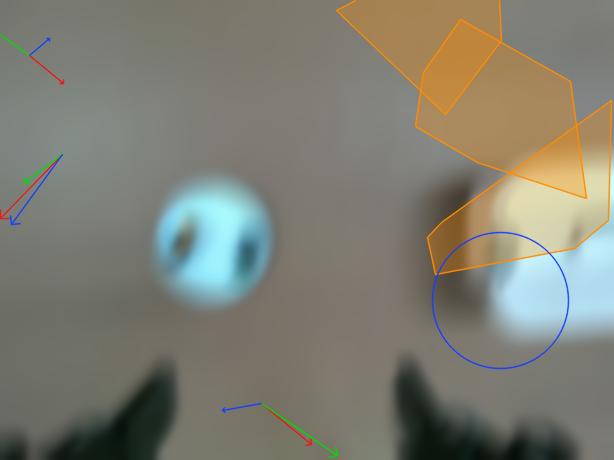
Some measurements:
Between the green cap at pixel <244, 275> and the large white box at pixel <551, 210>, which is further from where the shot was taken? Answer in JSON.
{"result": "green cap"}

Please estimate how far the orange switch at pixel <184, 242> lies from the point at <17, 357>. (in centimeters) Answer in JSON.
{"result_cm": 37.7}

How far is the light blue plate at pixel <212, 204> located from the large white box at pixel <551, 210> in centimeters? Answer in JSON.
{"result_cm": 49.5}

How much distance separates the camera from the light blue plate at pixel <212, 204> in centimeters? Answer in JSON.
{"result_cm": 61.4}

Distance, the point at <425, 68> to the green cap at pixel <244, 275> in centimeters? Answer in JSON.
{"result_cm": 44.7}

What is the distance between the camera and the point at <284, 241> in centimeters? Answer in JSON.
{"result_cm": 63.4}

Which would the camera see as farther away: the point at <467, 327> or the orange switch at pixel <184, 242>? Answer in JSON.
{"result": "point at <467, 327>"}

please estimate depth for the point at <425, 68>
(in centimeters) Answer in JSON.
{"result_cm": 59.8}

